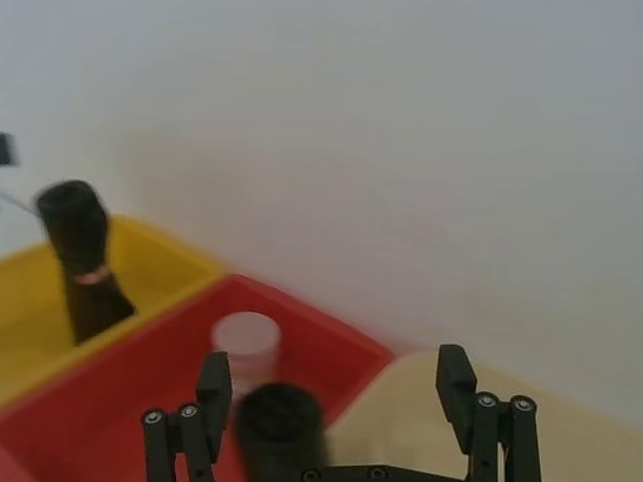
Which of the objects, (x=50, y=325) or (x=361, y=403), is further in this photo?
(x=50, y=325)

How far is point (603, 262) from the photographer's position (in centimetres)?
30.1

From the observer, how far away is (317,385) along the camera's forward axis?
431 mm

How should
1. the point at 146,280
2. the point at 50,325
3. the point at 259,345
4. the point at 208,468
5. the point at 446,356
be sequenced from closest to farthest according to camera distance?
the point at 208,468, the point at 446,356, the point at 259,345, the point at 50,325, the point at 146,280

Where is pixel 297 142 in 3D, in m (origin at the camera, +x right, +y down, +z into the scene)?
(-0.019, -0.078, 0.396)

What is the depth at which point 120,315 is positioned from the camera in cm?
44.0

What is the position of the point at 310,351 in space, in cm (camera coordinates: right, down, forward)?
(-1.0, 9.6, 42.7)

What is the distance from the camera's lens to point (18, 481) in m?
0.272

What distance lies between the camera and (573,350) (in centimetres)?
33.7

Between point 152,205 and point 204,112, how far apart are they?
0.475ft

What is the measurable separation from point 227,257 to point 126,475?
0.712 ft

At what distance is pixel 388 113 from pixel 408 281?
0.432 feet

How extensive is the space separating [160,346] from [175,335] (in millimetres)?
16

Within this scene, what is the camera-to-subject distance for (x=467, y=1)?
0.287 meters

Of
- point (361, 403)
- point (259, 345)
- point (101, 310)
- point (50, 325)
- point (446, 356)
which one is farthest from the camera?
point (50, 325)

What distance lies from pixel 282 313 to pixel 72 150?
335mm

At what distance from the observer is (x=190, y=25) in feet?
1.326

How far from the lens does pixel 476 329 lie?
377mm

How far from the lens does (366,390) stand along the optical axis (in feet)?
1.131

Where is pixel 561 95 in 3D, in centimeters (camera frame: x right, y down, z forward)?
(13.3, -8.1, 27.7)

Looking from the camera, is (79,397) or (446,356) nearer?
(446,356)

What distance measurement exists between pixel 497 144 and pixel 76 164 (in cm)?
48.1

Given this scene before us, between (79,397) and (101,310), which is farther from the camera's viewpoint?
(101,310)
